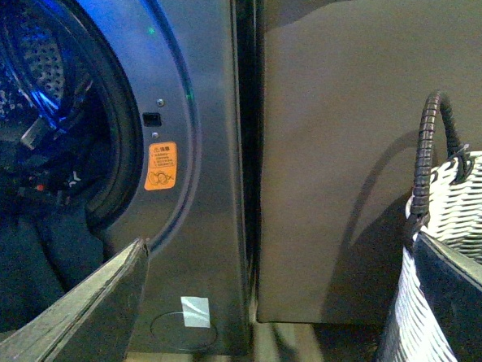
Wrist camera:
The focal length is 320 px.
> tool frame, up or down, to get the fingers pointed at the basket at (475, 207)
It's down in the gripper's frame.
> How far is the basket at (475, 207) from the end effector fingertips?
My estimate: 32 cm.
